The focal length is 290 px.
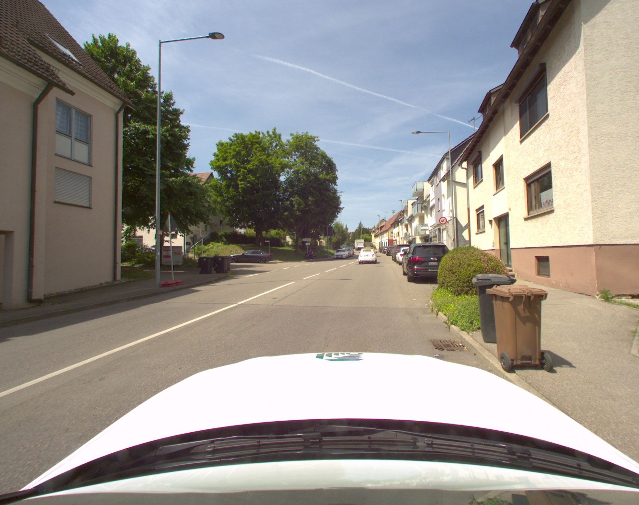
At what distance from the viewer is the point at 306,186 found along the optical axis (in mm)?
39418

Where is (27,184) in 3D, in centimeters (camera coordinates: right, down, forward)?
(-878, -204, 917)

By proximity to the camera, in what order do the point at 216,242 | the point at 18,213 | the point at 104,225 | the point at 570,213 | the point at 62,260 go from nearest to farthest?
the point at 570,213, the point at 18,213, the point at 62,260, the point at 104,225, the point at 216,242

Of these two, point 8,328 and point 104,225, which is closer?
point 8,328

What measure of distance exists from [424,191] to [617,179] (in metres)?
31.7

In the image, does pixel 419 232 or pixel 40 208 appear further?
pixel 419 232

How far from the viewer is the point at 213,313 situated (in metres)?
7.11

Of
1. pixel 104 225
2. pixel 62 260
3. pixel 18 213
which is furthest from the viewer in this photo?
pixel 104 225

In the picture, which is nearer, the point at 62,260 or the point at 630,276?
the point at 630,276

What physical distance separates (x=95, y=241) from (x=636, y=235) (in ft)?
60.0

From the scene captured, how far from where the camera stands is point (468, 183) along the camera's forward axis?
17.9 meters

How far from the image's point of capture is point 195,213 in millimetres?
18641

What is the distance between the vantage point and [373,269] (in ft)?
62.7

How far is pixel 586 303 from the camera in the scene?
18.8 feet

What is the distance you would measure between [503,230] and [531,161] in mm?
4606

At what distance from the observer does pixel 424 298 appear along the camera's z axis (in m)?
8.34

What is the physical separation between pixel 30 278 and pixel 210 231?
3475cm

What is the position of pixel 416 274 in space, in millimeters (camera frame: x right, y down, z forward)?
(4060, 908, 11846)

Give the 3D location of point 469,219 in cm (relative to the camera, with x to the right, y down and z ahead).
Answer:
(961, -208, 1782)

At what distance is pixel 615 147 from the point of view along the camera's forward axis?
240 inches

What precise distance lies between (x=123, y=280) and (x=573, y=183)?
1762cm

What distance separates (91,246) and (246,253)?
21.1 metres

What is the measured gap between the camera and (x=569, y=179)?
274 inches
